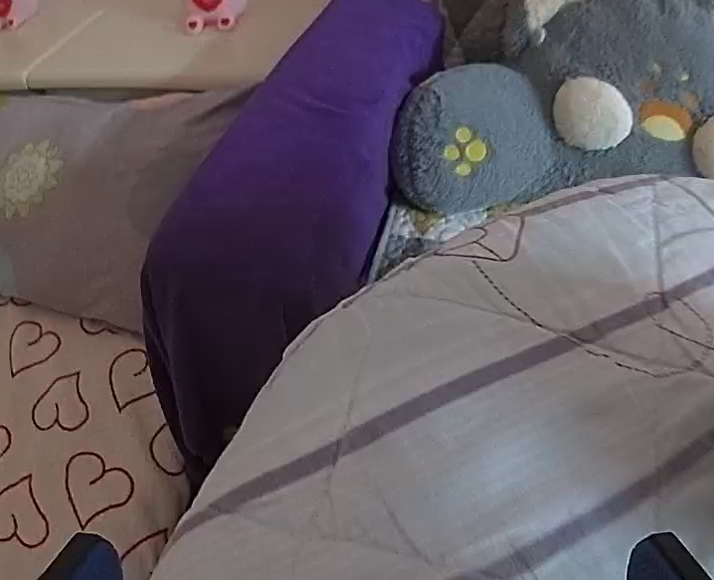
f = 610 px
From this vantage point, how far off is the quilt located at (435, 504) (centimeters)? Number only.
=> 17.7
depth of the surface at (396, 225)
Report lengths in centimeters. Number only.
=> 74.1
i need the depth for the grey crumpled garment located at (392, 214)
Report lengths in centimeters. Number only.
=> not in view
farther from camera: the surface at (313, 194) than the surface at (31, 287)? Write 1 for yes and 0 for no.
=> 0
